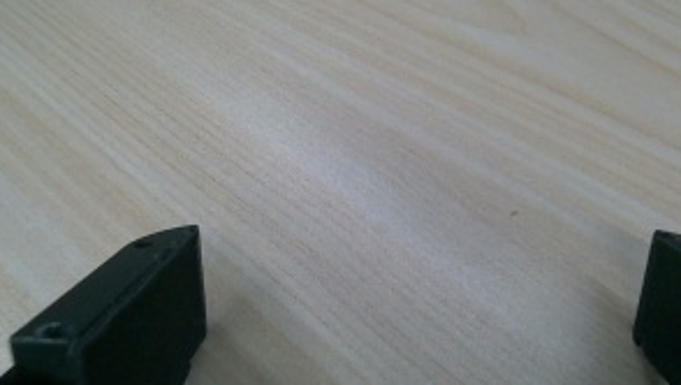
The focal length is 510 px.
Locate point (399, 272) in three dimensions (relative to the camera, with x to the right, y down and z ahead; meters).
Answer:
(0.013, 0.017, 0.107)

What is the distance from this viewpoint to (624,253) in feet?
0.35

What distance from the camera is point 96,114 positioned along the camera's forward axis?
5.19 inches

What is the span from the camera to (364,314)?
0.10 meters

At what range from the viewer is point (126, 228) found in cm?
11.6

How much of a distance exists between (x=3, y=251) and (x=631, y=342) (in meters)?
0.14

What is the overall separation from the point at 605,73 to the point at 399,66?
0.06 metres

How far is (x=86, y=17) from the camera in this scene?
0.492 feet

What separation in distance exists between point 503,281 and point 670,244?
0.114 feet

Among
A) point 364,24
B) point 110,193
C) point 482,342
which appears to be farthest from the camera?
point 364,24

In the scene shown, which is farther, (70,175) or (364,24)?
(364,24)

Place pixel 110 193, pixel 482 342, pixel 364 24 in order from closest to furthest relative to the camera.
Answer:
pixel 482 342, pixel 110 193, pixel 364 24

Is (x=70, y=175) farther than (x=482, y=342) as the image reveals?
Yes

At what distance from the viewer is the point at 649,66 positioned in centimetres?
13.3

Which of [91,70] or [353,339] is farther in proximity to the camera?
[91,70]

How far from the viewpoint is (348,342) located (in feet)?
0.33

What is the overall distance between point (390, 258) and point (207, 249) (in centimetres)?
4.0

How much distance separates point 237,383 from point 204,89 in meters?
0.07

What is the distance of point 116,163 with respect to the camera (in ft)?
0.41

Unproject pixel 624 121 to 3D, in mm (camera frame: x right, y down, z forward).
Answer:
(72, -18, 124)

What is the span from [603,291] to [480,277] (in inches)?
1.03

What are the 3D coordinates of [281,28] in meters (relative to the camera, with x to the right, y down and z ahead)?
(-0.016, -0.046, 0.144)

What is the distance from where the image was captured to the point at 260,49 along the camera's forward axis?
0.14m
